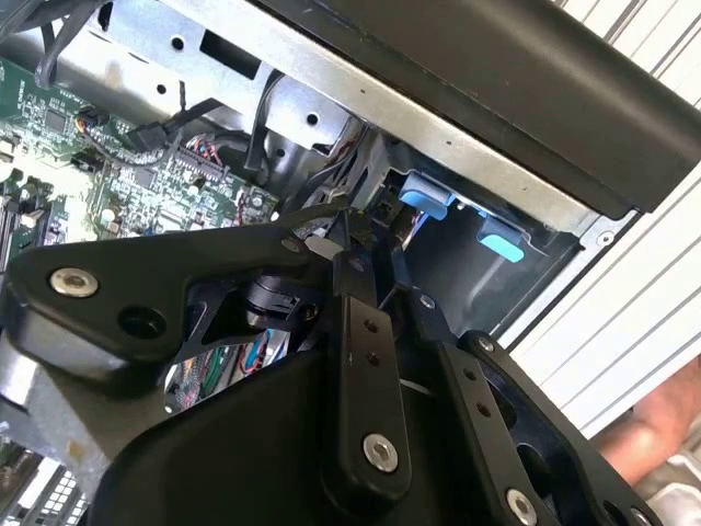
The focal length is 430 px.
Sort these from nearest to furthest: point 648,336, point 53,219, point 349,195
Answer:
point 349,195 < point 53,219 < point 648,336

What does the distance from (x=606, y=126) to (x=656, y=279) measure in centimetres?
28.4

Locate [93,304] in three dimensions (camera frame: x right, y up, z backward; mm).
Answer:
(-39, -6, -66)

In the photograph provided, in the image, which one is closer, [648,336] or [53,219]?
[53,219]

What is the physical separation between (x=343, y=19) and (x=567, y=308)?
32.3 cm

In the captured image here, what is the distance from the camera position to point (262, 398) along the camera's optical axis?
72 mm

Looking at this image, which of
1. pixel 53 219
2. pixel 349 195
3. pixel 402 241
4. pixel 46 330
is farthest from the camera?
pixel 53 219

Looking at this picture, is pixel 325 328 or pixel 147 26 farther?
pixel 147 26

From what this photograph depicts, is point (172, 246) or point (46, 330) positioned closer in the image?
point (46, 330)

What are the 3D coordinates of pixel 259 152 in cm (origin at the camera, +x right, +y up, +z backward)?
(-4.2, 5.0, -20.0)

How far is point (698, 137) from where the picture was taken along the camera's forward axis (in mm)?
123

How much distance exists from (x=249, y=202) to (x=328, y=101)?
12.4 centimetres

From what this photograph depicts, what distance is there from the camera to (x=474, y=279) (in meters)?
0.20

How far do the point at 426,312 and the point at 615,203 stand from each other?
69mm

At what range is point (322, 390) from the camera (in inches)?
3.16

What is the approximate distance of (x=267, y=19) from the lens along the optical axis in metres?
0.11

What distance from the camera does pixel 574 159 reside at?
0.12 meters

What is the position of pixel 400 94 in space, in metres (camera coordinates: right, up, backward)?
(0.014, 0.045, -0.117)

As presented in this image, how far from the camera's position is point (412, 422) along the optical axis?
0.08 m

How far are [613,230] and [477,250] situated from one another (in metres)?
0.08

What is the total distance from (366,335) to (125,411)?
0.04 m

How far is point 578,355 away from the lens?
0.38 metres

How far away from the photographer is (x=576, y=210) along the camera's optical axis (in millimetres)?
133
